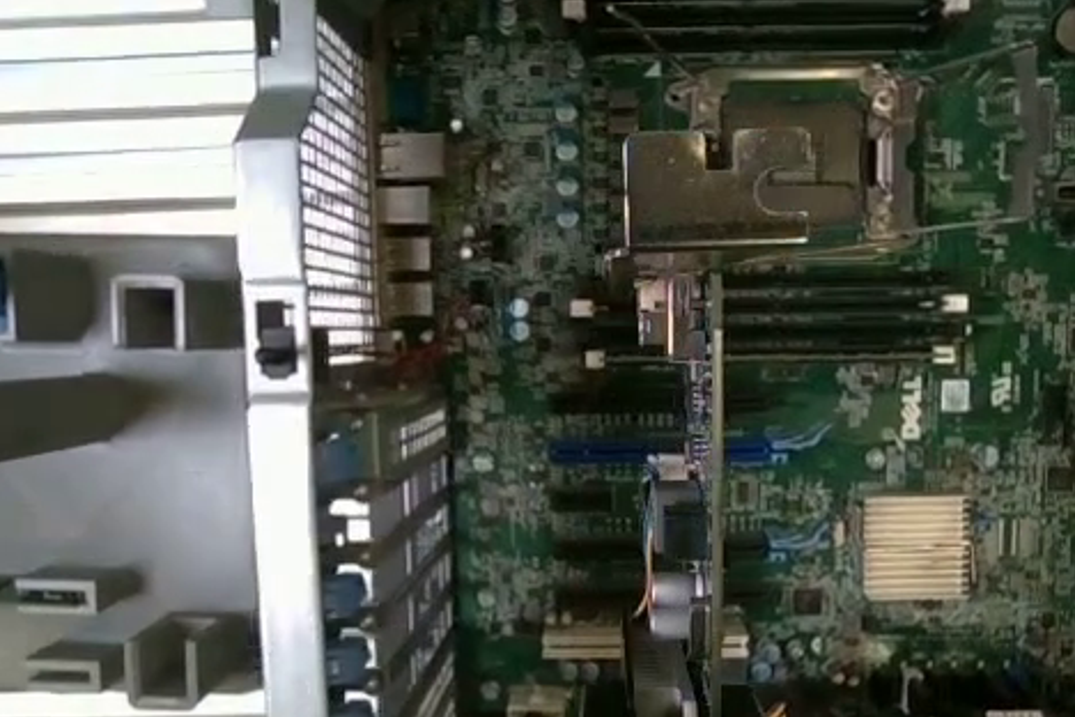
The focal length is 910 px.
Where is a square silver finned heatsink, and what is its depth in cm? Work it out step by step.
Location: (919, 548)
Opposite edges: (861, 550), (971, 547)
Size in the image = √((971 - 861)² + (550 - 547)²) = 110 px
Physical size ≈ 4.6 cm
Distance = focal length × physical size / size in the image = 910 × 4.6 / 110 = 38.1 cm
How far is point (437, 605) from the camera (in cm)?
35.5
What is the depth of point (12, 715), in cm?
42.0
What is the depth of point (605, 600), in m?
0.39
